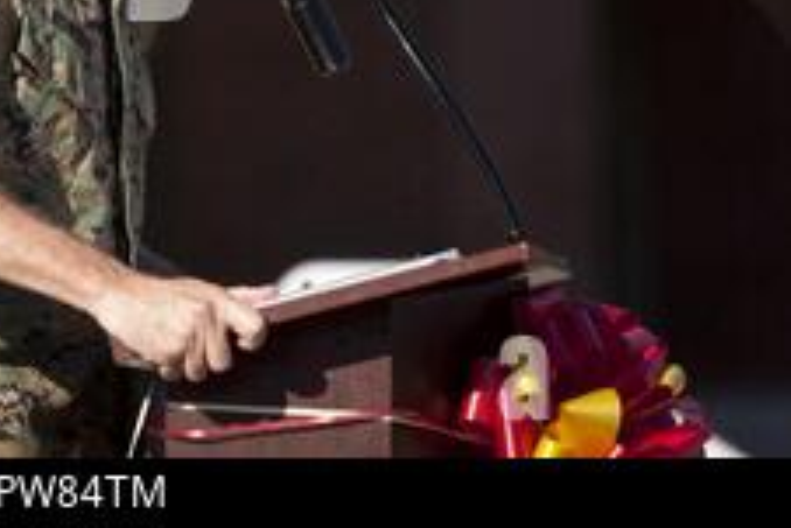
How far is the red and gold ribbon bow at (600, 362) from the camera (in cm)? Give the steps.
Edges: (458, 419), (706, 421)
Real span ≈ 25.9 cm
Span in pixels = √((706 - 458)² + (421 - 419)²) = 248 px
Focal length ≈ 6940 px
Distance from the camera = focal length · real span / span in pixels = 6940 · 25.9 / 248 = 724.8 cm
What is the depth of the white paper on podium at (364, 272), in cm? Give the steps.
Edges: (267, 296), (458, 249)
Real span ≈ 19.3 cm
Span in pixels = √((458 - 267)² + (296 - 249)²) = 197 px
Distance from the camera = focal length · real span / span in pixels = 6940 · 19.3 / 197 = 679.9 cm
